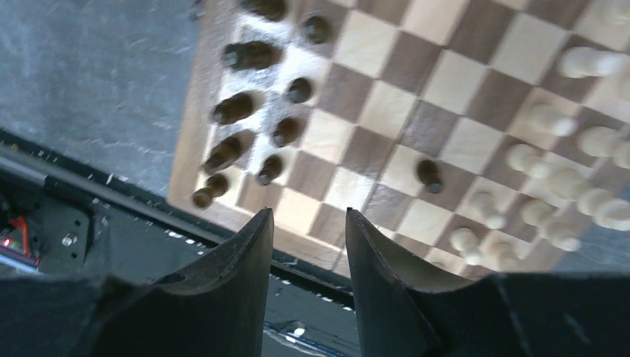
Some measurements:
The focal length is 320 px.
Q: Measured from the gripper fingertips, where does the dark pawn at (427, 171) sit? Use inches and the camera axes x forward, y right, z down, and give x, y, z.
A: (2.1, 2.9, -0.9)
